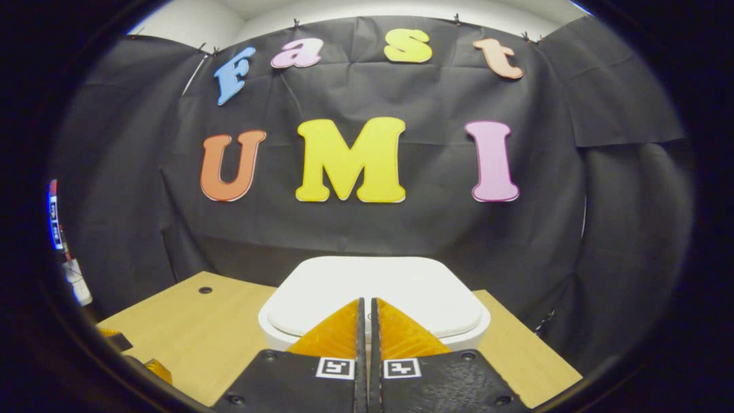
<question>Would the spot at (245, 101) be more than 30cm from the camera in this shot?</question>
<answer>yes</answer>
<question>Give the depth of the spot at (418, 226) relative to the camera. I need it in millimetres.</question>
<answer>That's 639mm.</answer>
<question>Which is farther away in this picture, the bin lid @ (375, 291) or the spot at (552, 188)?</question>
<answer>I'd go with the spot at (552, 188).</answer>
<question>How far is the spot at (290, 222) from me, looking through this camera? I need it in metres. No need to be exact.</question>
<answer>Roughly 0.67m.</answer>
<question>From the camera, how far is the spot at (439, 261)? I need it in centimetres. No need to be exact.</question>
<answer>It's about 64cm away.</answer>
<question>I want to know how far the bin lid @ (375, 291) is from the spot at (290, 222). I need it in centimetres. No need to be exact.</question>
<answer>They're about 53cm apart.</answer>
